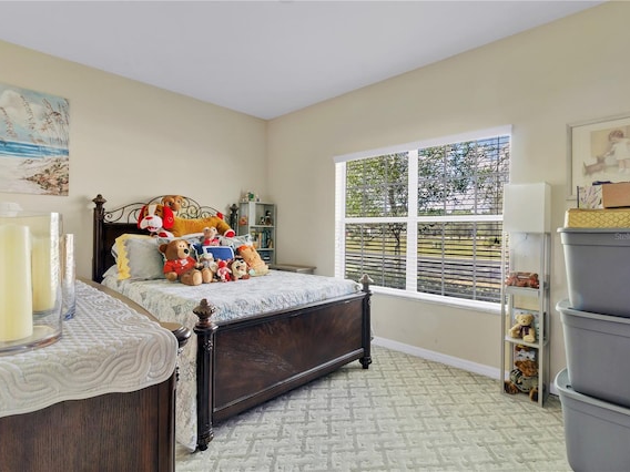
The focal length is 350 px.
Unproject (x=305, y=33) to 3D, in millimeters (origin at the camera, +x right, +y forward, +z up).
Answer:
(-77, 2699, 1570)

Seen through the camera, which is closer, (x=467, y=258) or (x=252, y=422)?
(x=252, y=422)

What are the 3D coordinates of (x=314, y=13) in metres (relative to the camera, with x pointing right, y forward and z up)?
(-0.01, 2.45, 1.57)

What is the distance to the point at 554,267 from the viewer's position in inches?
102

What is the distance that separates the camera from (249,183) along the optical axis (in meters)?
4.57

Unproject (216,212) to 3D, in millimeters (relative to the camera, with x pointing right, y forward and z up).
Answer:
(-1198, 4176, 290)

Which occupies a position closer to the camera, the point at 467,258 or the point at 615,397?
the point at 615,397

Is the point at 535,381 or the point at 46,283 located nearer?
the point at 46,283

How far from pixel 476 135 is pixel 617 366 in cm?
201

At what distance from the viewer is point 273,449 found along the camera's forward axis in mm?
1866

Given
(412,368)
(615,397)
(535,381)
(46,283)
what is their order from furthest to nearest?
1. (412,368)
2. (535,381)
3. (615,397)
4. (46,283)

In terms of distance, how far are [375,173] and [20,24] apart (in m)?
3.24

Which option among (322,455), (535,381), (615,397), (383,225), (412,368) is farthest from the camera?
(383,225)

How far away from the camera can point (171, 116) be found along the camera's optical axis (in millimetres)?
3749

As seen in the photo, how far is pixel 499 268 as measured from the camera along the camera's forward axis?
2.98m

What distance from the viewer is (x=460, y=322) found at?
10.1 ft

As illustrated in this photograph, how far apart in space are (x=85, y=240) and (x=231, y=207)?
1638mm

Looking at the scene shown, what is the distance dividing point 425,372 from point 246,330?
168 centimetres

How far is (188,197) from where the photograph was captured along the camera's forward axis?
390 cm

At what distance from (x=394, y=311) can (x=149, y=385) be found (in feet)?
10.3

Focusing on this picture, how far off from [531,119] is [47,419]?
324 cm

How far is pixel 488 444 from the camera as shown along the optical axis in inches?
77.4

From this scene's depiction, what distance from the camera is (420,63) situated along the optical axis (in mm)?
3228
